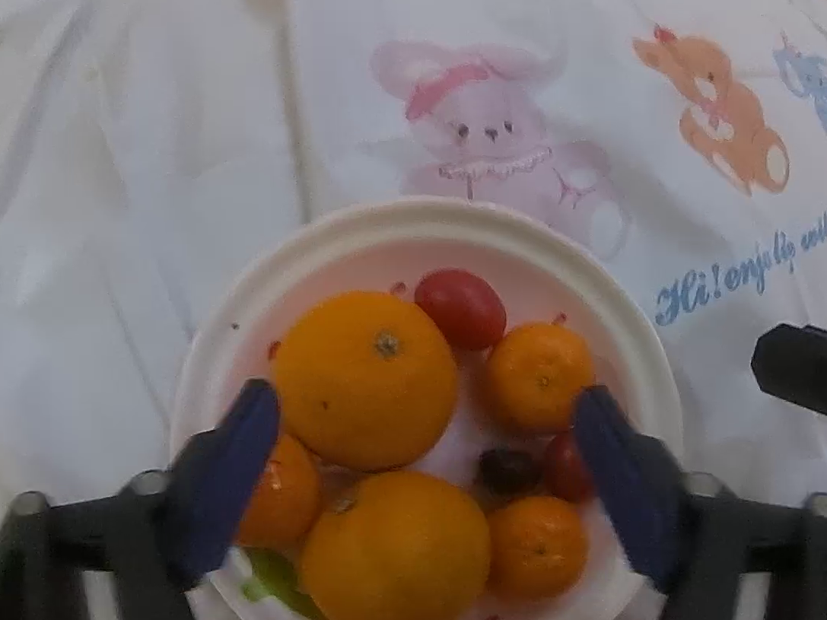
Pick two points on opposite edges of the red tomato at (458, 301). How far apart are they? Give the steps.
True size ≈ 3.6 cm
Endpoints: (434, 271), (493, 344)
Size in the image = √((493 − 434)² + (344 − 271)²) = 94 px
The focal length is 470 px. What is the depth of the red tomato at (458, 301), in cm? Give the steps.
Distance from the camera = focal length × true size / size in the image = 470 × 3.6 / 94 = 18.0 cm
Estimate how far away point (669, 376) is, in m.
0.174
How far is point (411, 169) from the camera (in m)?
0.217
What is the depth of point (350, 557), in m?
0.114
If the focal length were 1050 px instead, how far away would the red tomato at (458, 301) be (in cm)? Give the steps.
Distance from the camera = focal length × true size / size in the image = 1050 × 3.6 / 94 = 40.2 cm
